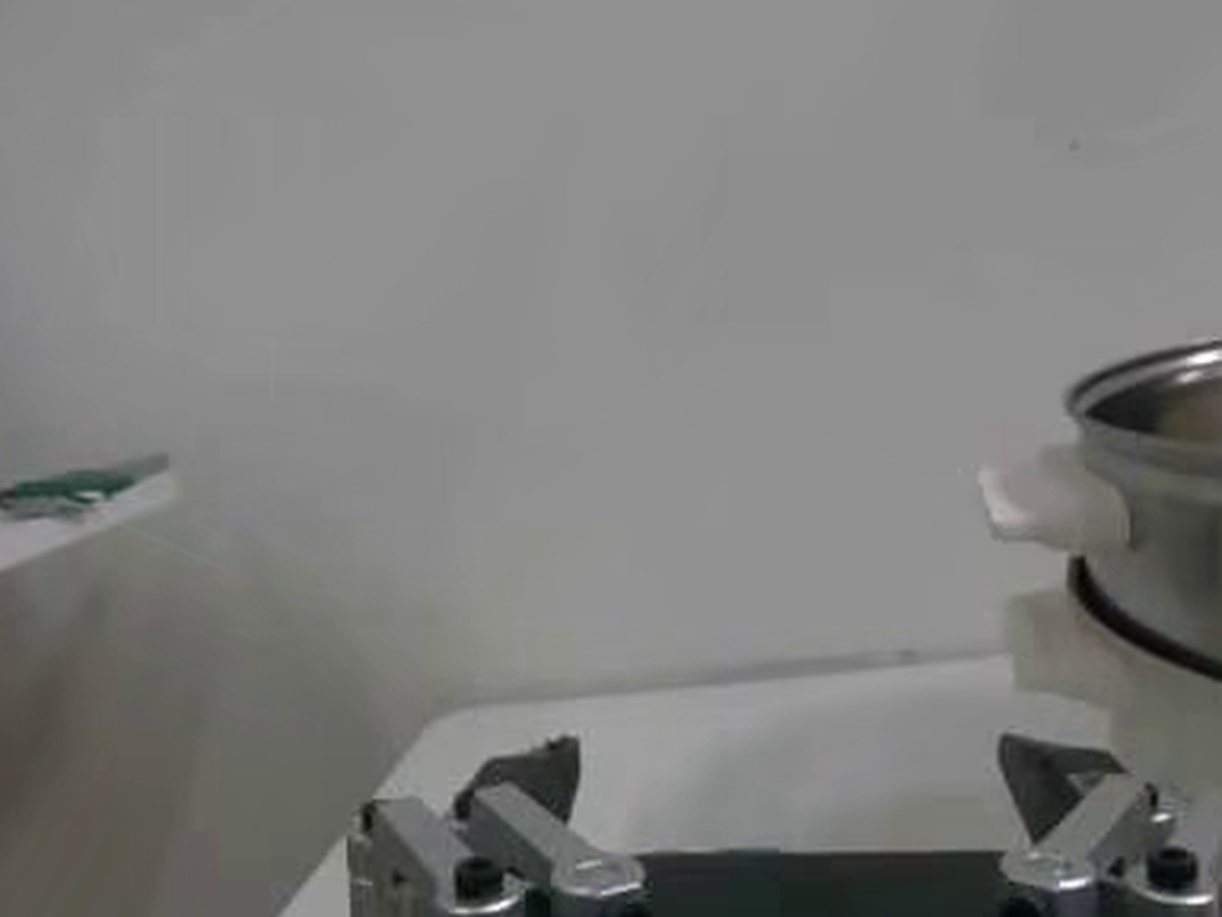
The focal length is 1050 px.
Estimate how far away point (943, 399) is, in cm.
68.1
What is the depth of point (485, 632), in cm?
75.7
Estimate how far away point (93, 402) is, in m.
0.742
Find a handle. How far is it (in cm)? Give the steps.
Position in the image: (1051, 504)
Edges: (988, 516), (1116, 490)
Apparent size = sqrt((1116 - 988)**2 + (516 - 490)**2) = 131 px
Real size ~ 4.3 cm
Depth = focal length * real size / apparent size = 1050 * 4.3 / 131 = 34.5 cm
